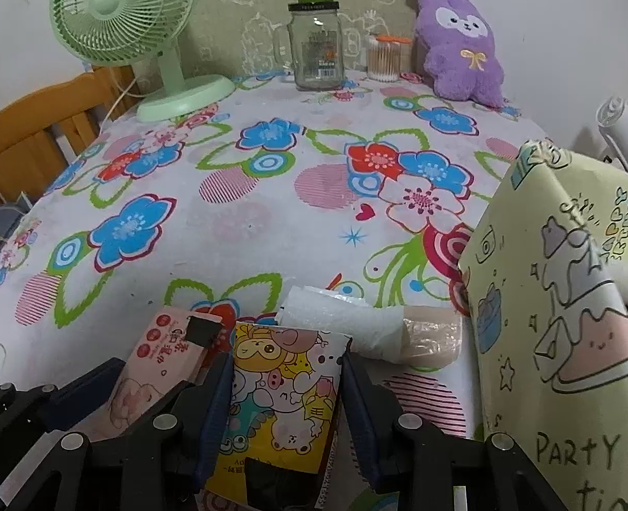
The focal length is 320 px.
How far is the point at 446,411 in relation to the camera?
130 millimetres

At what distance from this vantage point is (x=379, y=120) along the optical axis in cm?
34.0

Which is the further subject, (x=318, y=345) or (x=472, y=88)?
(x=472, y=88)

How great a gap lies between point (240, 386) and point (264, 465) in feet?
0.10

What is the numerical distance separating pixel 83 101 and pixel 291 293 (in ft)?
2.24

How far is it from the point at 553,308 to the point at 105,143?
524 mm

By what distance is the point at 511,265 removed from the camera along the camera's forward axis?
111 millimetres

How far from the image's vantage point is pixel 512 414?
0.296ft

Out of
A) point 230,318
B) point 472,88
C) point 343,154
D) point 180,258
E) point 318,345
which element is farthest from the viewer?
point 472,88

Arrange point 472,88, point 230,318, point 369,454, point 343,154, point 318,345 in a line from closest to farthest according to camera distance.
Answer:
point 369,454
point 318,345
point 230,318
point 343,154
point 472,88

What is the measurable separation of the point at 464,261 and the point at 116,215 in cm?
28.1

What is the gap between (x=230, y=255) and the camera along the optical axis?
204 mm

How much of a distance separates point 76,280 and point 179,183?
129mm

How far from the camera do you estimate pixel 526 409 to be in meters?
0.08

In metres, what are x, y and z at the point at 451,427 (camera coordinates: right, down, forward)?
(0.067, 0.079, 0.123)

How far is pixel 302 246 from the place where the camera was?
207 millimetres

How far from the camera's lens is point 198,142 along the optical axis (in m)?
0.33

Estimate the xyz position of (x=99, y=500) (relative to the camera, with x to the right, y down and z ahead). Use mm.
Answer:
(-54, 63, 49)

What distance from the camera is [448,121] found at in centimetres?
34.4

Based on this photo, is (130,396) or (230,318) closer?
(130,396)

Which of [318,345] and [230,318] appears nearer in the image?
[318,345]

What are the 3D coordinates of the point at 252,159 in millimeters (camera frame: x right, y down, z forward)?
(-57, -92, 288)

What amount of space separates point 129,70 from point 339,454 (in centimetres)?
70.3
